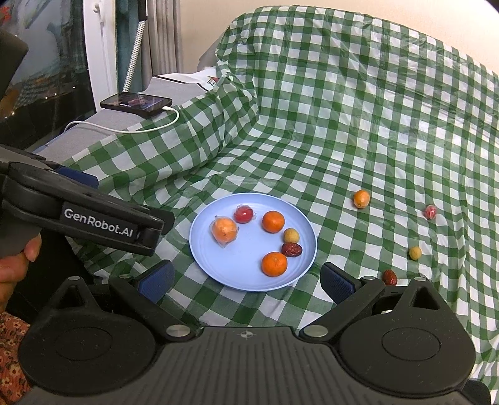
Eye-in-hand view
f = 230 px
Jaw opening for the small orange fruit near (224,228)?
=> ~3.9 centimetres
What's the depth to the small yellow fruit near (292,236)?
=> ~36.6 centimetres
